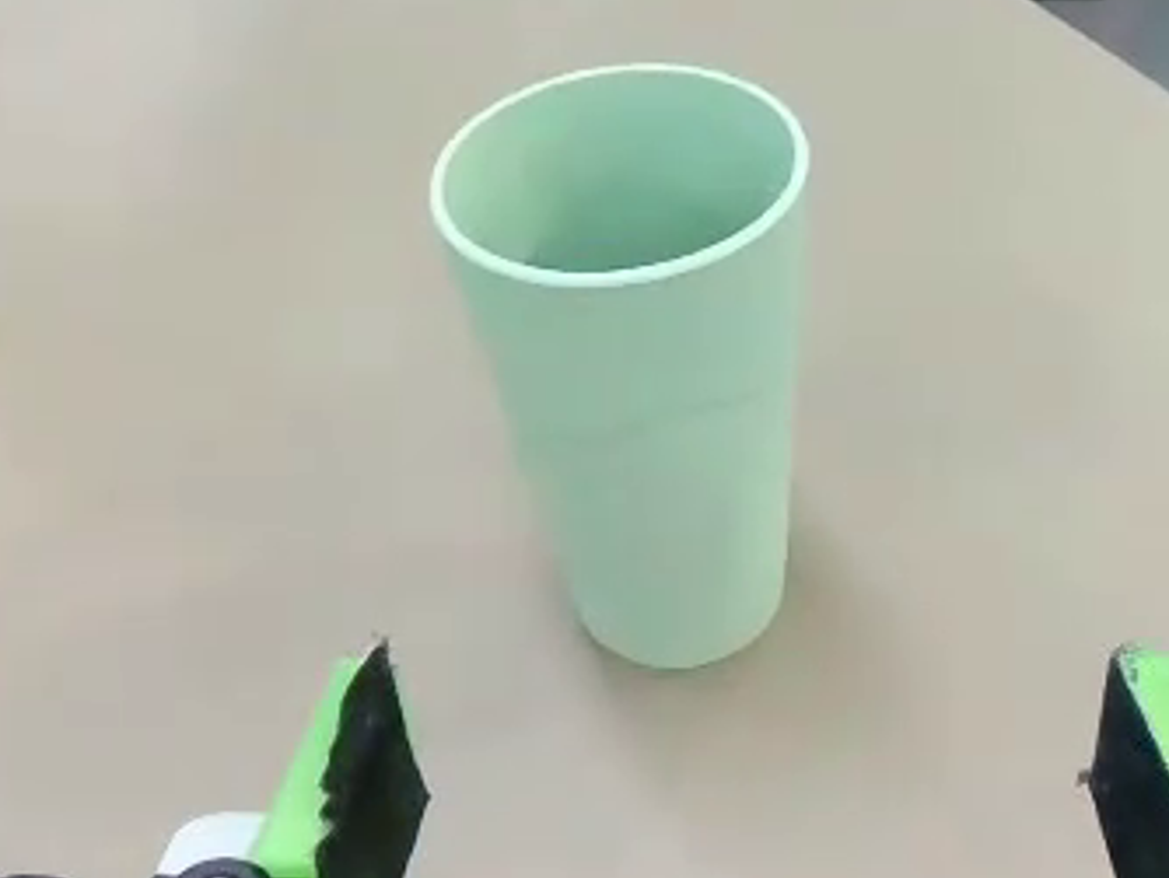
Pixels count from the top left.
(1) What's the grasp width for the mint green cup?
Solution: 7.2 cm
